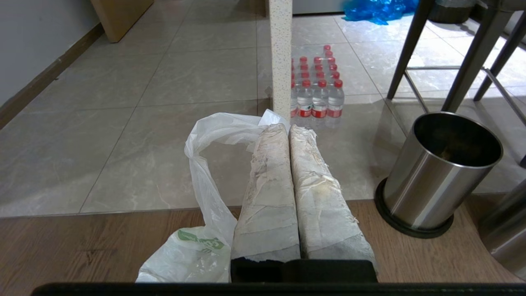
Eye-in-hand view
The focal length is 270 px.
- the steel bin located at column 436, row 173 real-world length: 33.4 cm
- object width the steel bin located at column 436, row 173: 19.8 cm
